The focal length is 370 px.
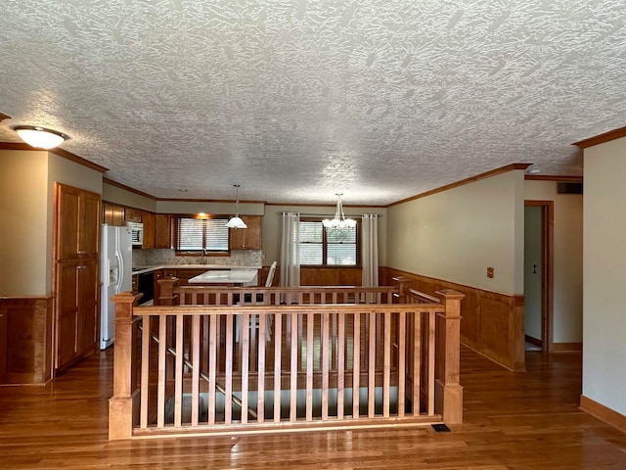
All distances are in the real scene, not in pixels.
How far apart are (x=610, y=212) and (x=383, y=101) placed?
2136mm

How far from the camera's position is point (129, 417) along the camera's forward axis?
2.56m

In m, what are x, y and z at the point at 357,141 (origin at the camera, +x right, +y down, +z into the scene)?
(0.39, -0.81, 3.19)

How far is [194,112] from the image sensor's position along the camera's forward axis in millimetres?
2510

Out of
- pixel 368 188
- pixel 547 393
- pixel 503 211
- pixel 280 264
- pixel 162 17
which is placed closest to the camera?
pixel 162 17

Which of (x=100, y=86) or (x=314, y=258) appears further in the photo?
(x=314, y=258)

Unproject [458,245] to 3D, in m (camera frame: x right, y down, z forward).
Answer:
(2.08, 0.15, 5.27)

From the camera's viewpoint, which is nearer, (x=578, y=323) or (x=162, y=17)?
(x=162, y=17)

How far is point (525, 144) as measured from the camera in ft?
10.7

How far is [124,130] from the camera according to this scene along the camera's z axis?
9.76 feet

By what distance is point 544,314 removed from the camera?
4.96m

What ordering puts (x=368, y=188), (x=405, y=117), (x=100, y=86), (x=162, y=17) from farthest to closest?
1. (x=368, y=188)
2. (x=405, y=117)
3. (x=100, y=86)
4. (x=162, y=17)

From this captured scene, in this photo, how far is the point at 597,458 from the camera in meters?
2.40

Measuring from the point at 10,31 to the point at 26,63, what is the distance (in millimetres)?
325

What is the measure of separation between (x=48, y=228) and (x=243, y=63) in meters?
2.97

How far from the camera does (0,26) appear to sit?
4.94ft

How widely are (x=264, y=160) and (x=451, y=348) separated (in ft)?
8.40

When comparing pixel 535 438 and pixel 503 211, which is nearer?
pixel 535 438

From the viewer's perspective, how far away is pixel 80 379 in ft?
12.2

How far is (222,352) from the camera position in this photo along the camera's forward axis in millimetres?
4559

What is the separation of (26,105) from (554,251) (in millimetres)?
5723

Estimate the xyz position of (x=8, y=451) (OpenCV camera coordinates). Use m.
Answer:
(-1.98, 1.41, 2.40)

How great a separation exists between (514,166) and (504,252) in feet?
3.16
